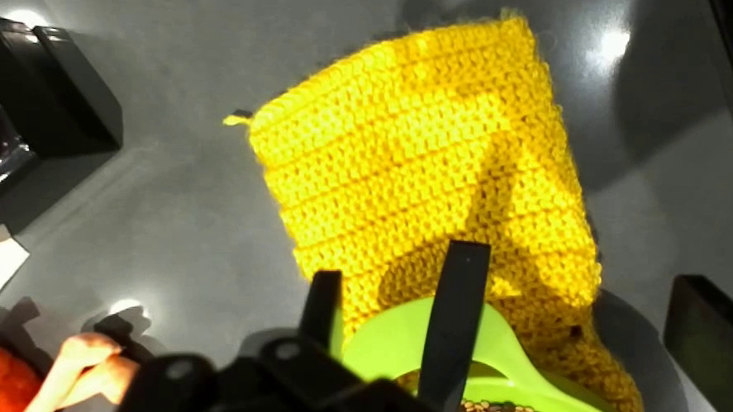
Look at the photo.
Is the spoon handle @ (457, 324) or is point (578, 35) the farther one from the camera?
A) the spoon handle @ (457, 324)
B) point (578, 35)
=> B) point (578, 35)
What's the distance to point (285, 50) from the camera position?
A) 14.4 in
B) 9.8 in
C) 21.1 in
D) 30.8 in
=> A) 14.4 in
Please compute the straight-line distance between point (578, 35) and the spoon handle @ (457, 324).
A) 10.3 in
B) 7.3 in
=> B) 7.3 in
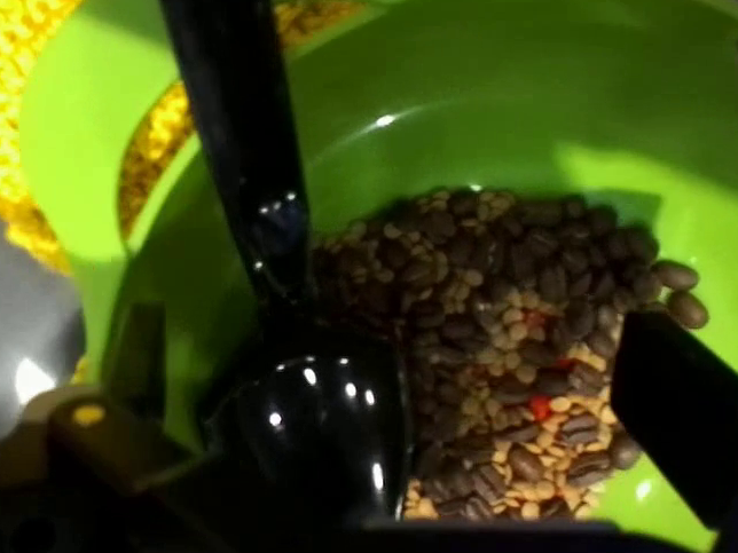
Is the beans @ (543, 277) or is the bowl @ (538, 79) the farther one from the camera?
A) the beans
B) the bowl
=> A) the beans
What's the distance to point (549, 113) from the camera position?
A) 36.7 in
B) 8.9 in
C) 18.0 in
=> B) 8.9 in
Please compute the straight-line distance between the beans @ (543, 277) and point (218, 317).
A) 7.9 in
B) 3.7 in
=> B) 3.7 in
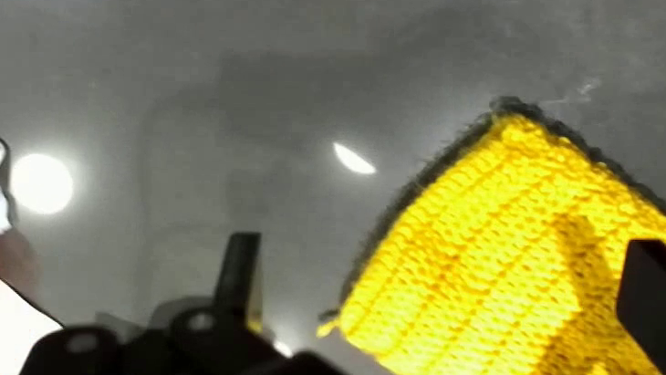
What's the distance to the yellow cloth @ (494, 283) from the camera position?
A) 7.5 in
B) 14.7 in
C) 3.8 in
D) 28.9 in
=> B) 14.7 in
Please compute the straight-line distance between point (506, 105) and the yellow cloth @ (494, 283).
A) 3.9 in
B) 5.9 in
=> A) 3.9 in
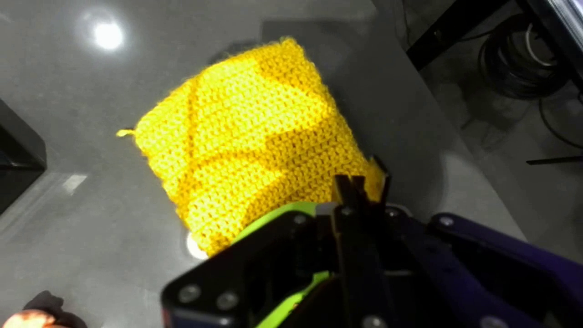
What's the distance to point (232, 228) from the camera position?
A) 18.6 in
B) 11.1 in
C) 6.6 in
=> B) 11.1 in
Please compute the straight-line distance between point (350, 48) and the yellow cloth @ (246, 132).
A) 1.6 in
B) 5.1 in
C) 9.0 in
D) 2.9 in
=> B) 5.1 in
